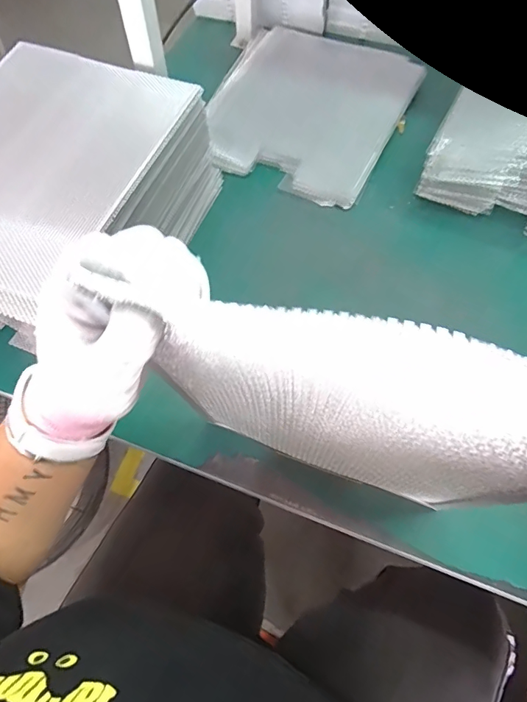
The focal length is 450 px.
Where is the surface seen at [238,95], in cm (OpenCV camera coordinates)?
(-3.9, -40.5, 71.0)

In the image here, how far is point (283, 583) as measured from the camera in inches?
41.66

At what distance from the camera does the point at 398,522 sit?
455 mm

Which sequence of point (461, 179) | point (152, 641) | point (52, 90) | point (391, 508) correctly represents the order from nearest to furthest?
point (152, 641) → point (391, 508) → point (52, 90) → point (461, 179)

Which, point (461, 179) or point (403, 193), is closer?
point (461, 179)

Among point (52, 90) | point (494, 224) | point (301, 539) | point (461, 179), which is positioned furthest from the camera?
point (301, 539)

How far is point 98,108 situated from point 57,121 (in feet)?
0.166

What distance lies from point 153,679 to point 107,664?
0.028 m

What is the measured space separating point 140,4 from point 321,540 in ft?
3.449

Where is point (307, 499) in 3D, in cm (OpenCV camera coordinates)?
(4.5, 15.4, 46.5)

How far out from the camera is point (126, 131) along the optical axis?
557mm

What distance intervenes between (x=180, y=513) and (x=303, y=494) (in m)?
0.217

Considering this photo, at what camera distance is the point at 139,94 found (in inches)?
21.62

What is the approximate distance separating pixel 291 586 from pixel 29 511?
0.901 m

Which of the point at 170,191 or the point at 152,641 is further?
the point at 170,191

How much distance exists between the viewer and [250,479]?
18.40 inches

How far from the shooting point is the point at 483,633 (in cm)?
55.5

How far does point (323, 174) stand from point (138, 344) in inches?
20.69

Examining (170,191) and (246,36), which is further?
(246,36)

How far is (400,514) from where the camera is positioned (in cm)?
45.5

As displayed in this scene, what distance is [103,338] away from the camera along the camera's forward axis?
8.28 inches

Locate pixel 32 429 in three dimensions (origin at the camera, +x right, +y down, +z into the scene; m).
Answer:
(-0.137, 0.046, 0.266)

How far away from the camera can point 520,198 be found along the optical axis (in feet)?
1.938
